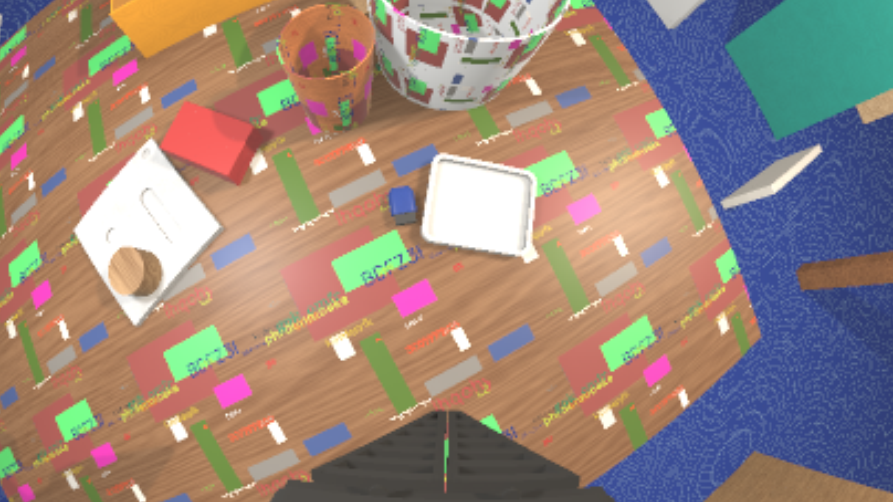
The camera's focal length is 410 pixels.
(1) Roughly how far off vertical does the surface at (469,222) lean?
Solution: 90°
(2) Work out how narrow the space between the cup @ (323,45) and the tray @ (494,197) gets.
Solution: 8.9 cm
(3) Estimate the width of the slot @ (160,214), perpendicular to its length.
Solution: 2.0 cm
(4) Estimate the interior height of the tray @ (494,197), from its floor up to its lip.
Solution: 0.9 cm
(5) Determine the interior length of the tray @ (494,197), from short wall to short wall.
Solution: 10.4 cm
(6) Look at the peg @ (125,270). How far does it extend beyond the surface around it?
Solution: 3.8 cm
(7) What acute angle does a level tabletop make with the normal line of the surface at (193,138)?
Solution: 90°
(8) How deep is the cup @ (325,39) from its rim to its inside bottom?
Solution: 11.7 cm
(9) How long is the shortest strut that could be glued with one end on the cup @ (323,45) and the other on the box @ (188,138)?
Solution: 5.3 cm
